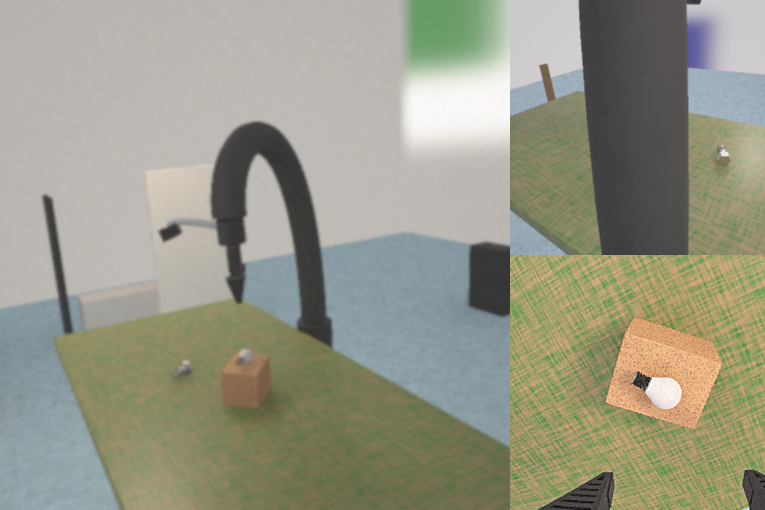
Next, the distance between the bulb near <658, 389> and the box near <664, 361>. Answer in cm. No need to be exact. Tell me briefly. Estimated: 3 cm.
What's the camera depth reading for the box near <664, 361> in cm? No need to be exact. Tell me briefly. Close to 26 cm.
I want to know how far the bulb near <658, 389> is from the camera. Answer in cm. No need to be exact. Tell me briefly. It's roughly 25 cm from the lens.
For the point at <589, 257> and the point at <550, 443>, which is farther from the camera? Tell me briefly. The point at <550, 443> lies farther out.
